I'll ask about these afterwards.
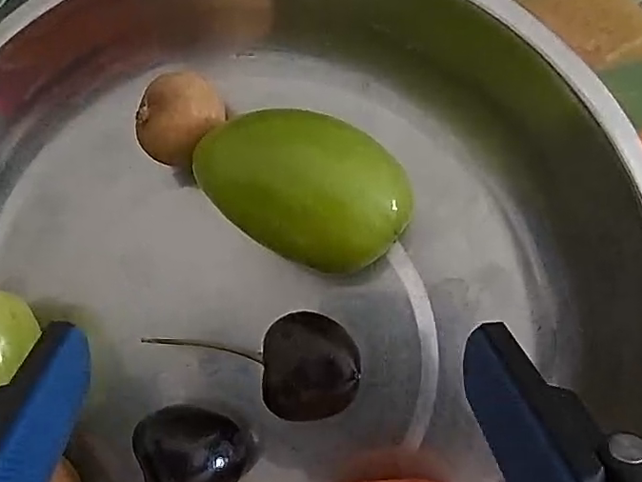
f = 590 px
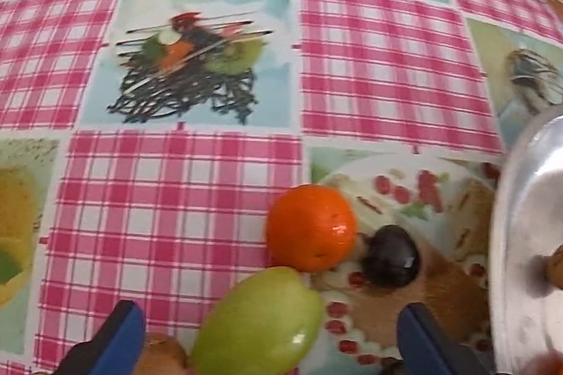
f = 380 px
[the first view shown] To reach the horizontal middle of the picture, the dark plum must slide right.
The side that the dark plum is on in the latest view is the right.
